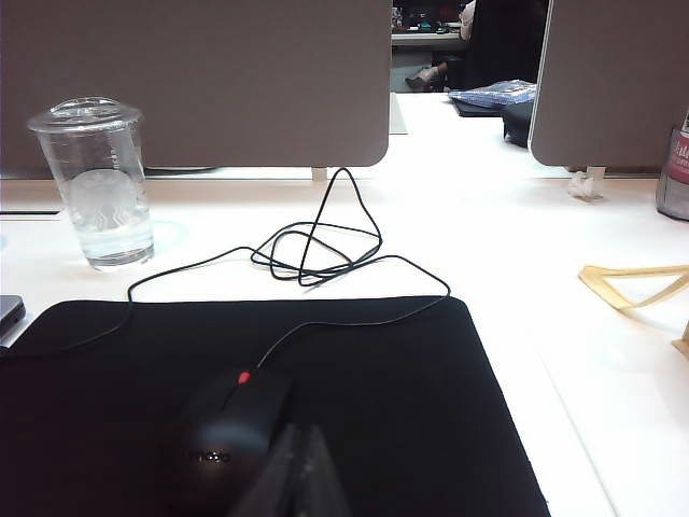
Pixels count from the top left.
The camera is separated from the mouse at 221,425 by 0.27 m.
The z-distance from the camera to the surface at 673,357 is 0.36 m.
From the viewpoint of this photo, the surface at 196,494 is 0.24 m away.
Of the surface at 591,51 and the surface at 520,97, the camera is closer to the surface at 591,51.
Relative to the camera, the surface at 366,112 sits at a depth of 0.66 m.
The surface at 524,50 is at a depth of 2.73 m.
In the real scene, the surface at 196,494 and the mouse at 221,425 are separated by 0.04 m, point to point.
